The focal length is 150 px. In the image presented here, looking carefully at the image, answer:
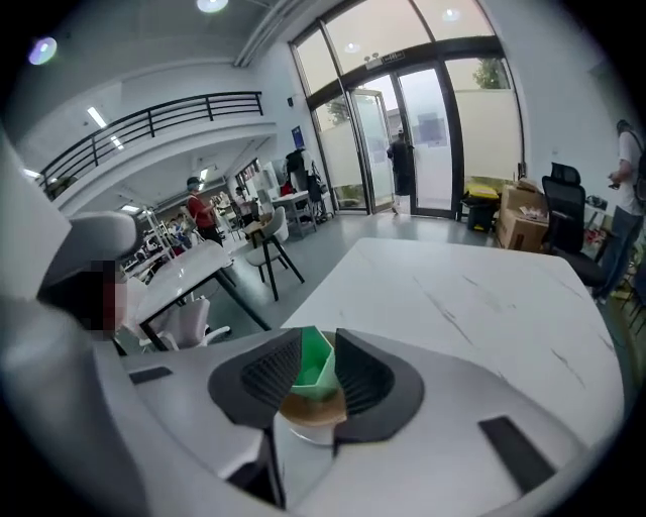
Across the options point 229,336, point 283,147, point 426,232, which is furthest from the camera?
point 283,147

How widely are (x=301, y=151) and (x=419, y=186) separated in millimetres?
2316

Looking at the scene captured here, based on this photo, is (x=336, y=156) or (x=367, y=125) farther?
(x=336, y=156)

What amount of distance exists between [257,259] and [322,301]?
48.13 inches

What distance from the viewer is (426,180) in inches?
79.69

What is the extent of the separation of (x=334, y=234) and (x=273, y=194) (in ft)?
7.565

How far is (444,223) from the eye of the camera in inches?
77.74

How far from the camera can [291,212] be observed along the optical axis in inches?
113.49

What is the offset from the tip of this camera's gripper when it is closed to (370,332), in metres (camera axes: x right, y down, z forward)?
(0.091, 0.078, 0.126)

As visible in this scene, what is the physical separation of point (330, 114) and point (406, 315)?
3630mm

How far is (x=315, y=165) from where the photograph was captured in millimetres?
2785

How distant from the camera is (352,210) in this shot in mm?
3356

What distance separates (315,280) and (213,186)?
5.791 m

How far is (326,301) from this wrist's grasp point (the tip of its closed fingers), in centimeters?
22.2

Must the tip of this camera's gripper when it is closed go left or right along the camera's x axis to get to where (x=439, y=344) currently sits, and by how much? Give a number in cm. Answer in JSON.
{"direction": "right", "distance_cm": 18.5}

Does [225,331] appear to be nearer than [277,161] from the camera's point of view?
Yes

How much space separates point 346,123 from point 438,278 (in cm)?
326.1

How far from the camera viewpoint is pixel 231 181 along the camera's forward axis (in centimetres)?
524.7

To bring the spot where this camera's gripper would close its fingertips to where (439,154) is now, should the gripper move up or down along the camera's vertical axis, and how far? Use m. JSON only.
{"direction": "up", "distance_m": 1.524}

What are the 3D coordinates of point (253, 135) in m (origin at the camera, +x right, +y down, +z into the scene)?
(-1.543, -2.728, 2.828)

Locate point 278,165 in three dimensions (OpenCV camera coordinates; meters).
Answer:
(-1.057, -2.201, 3.388)

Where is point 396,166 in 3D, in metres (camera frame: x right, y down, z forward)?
(1.258, -1.476, 2.198)

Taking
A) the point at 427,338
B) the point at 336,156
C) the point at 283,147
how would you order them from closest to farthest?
the point at 427,338 → the point at 336,156 → the point at 283,147

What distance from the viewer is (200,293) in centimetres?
196.4

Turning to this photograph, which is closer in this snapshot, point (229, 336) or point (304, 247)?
point (229, 336)

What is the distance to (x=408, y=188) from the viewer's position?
7.430 feet

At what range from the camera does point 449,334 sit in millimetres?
180
